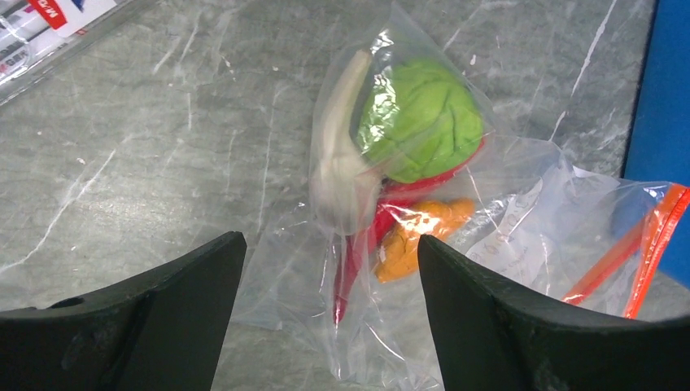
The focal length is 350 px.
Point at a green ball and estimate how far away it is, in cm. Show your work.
Position in the image: (420, 124)
Edges: (361, 147), (470, 93)
Size in pixels = √((470 − 361)² + (147 − 93)²) = 122 px
Physical size ≈ 6.3 cm
Depth = focal length × physical size / size in pixels = 350 × 6.3 / 122 = 18.1 cm
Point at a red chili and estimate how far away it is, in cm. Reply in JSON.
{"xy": [403, 195], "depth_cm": 23.1}
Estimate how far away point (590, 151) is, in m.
0.307
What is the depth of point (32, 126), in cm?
18.0
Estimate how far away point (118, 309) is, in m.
0.070
